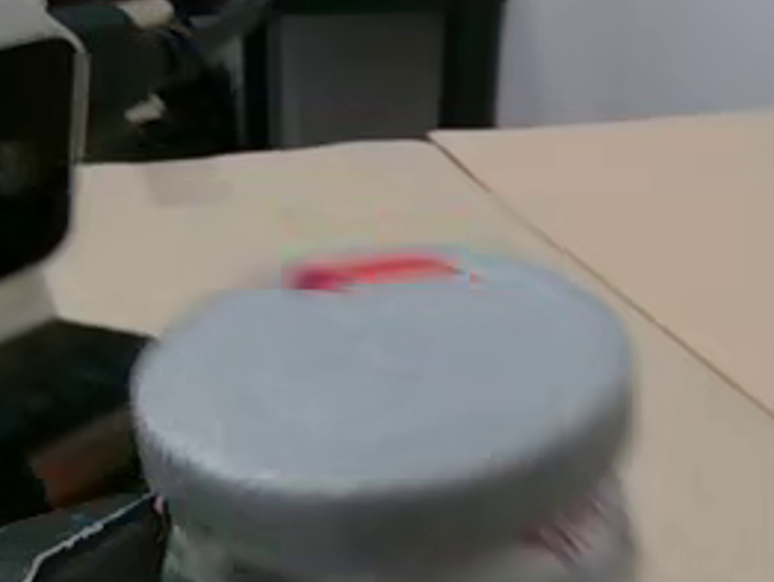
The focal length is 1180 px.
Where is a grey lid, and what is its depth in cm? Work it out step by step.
Location: (388, 418)
Opposite edges: (134, 410), (630, 410)
Size in pixels = 630 - 134 = 496 px
True size ≈ 4.4 cm
Depth = focal length * true size / size in pixels = 1180 * 4.4 / 496 = 10.5 cm
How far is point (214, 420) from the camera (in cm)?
10.2
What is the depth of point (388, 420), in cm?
10.1
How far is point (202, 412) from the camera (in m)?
0.103
